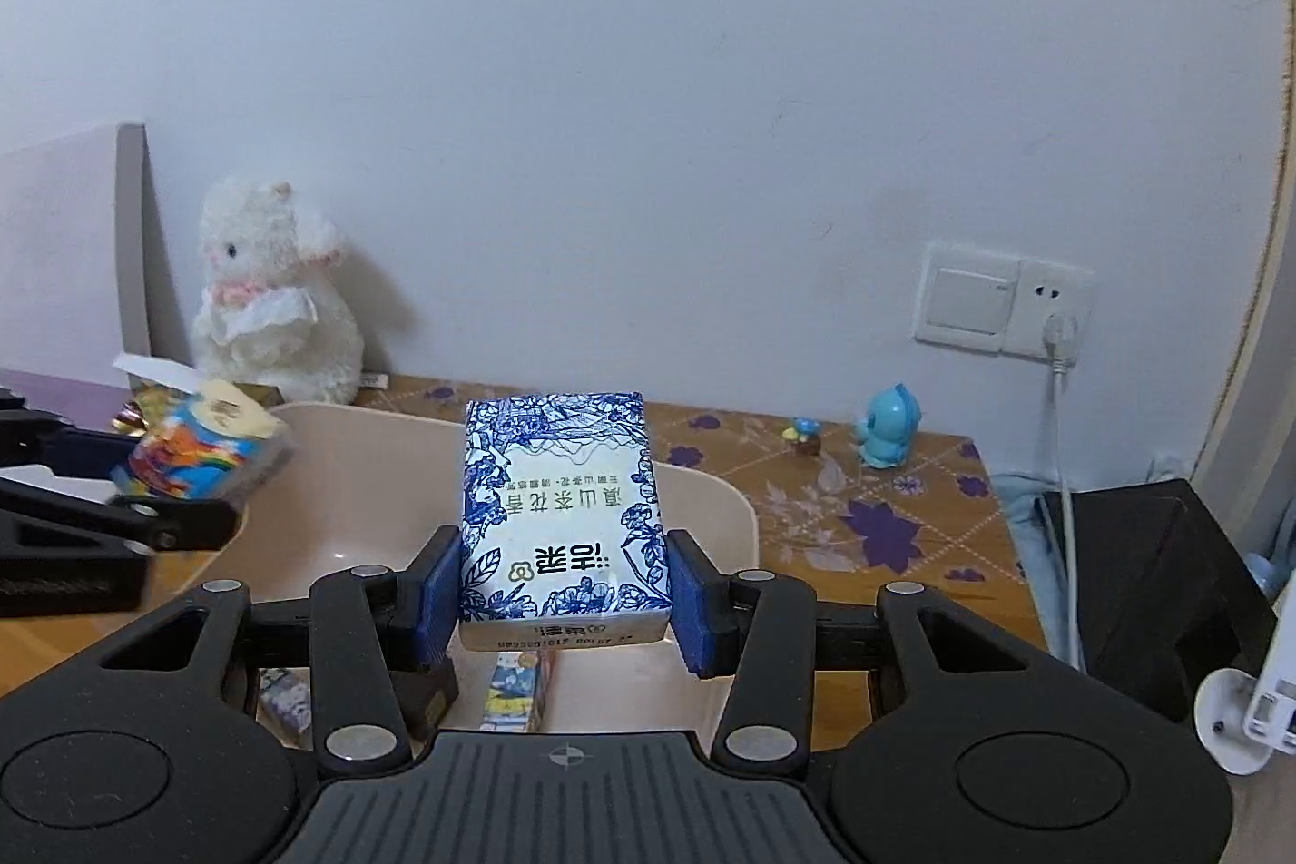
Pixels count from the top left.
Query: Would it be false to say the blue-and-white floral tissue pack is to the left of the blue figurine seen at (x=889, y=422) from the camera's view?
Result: No
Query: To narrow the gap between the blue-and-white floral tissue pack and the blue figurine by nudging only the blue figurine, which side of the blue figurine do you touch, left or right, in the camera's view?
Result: Right
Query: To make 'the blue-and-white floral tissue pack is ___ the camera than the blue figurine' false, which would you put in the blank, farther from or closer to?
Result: Farther from
